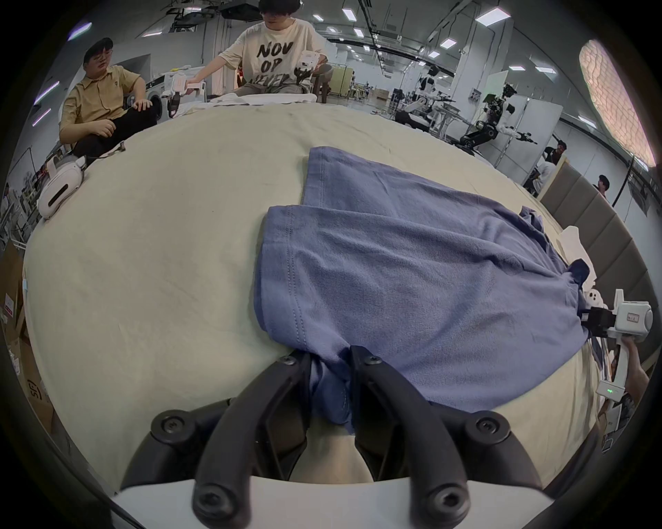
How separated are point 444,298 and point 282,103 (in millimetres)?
854

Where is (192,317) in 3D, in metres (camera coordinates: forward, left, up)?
(0.099, 0.086, -0.032)

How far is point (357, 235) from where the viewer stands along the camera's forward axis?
176mm

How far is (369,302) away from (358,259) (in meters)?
0.038

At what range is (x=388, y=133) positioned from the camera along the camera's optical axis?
46.2cm

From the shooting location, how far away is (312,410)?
0.099 m

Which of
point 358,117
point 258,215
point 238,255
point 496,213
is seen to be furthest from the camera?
point 358,117

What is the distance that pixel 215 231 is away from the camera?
0.142 metres

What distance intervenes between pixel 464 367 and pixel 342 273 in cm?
12.9

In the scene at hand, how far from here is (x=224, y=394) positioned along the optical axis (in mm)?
78

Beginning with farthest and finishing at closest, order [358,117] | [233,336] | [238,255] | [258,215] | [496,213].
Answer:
[358,117] → [496,213] → [258,215] → [238,255] → [233,336]

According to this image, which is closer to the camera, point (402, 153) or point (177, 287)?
point (177, 287)

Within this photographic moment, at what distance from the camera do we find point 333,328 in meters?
0.128

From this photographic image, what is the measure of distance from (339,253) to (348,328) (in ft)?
0.204

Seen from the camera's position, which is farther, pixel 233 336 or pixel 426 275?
pixel 426 275

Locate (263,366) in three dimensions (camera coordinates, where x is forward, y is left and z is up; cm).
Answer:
(9.2, 3.7, -5.5)

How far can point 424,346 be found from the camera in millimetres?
128

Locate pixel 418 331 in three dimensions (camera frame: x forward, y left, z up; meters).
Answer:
(0.134, -0.066, -0.051)

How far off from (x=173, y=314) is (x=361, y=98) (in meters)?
7.245

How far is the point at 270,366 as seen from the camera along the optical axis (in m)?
0.094

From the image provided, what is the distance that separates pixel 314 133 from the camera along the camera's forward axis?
0.330 m

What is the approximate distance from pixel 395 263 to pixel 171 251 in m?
0.188

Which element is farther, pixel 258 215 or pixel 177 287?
pixel 258 215
